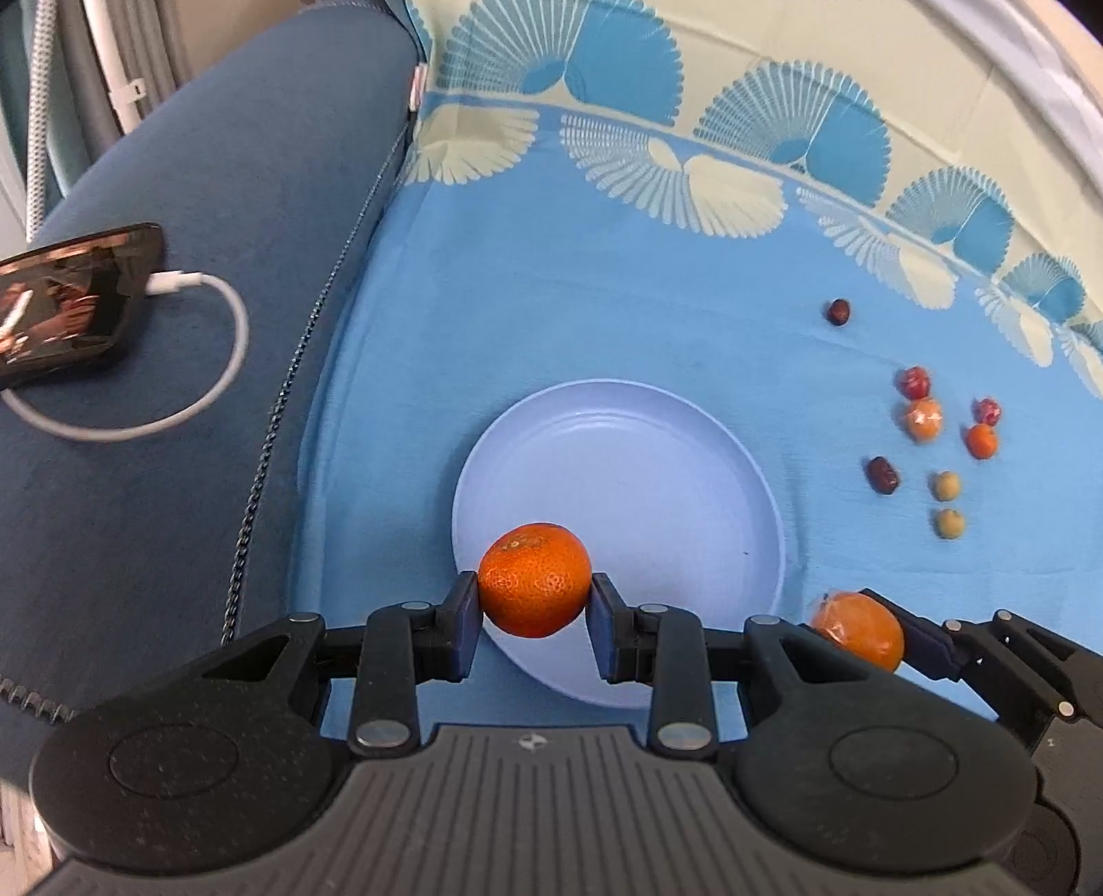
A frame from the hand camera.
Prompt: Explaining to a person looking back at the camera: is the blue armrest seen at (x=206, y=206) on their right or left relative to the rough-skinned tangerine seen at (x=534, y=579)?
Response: right

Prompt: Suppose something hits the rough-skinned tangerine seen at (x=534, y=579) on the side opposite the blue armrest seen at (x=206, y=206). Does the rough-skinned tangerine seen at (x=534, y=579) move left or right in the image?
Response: left

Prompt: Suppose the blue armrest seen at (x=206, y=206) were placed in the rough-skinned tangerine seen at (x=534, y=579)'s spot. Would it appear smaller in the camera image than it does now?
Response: no

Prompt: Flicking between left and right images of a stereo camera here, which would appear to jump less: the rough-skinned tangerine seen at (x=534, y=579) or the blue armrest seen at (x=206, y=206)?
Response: the blue armrest

